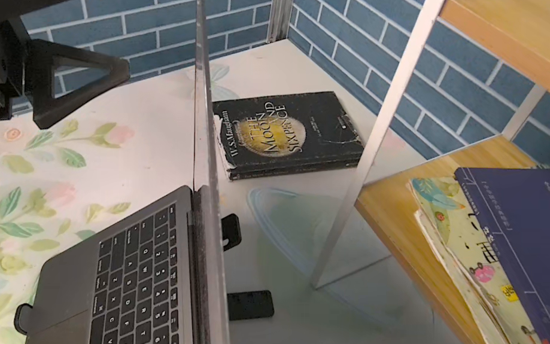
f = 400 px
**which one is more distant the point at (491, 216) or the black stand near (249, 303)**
The black stand near (249, 303).

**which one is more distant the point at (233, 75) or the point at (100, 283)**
The point at (233, 75).

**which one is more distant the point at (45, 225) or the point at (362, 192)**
The point at (45, 225).

